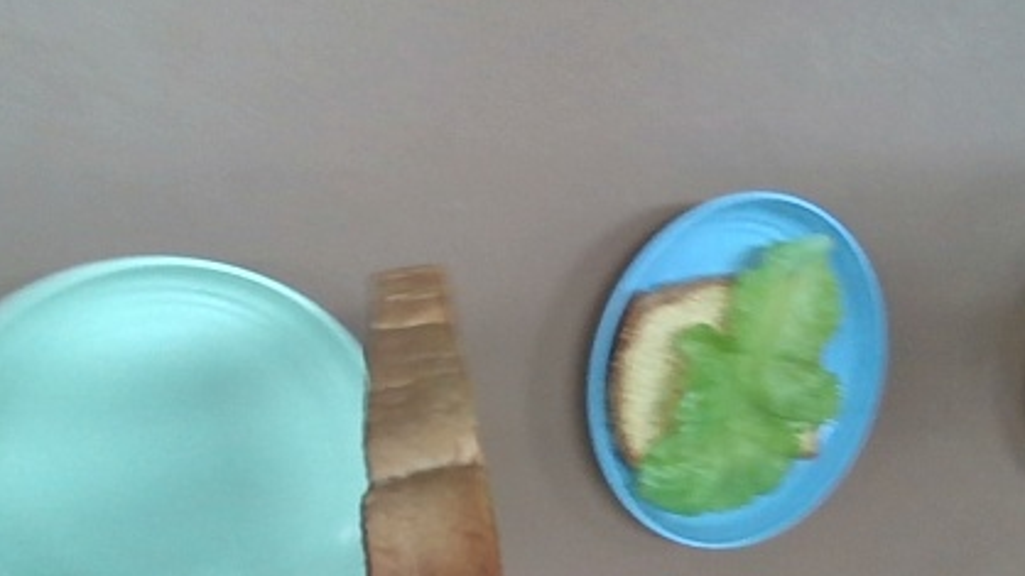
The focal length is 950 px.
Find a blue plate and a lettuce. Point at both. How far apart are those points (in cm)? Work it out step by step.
Blue plate: at (719, 236), depth ~ 50.7 cm
Lettuce: at (758, 388), depth ~ 51.9 cm
Offset across the image ~ 8.4 cm
Depth offset = 51.9 - 50.7 = 1.2 cm
Straight-line distance = sqrt(offset across the image**2 + depth offset**2) = sqrt(8.4**2 + 1.2**2) = 8.5 cm
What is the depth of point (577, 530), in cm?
52.4
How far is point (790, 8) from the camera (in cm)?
50.0
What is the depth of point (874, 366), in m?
0.57
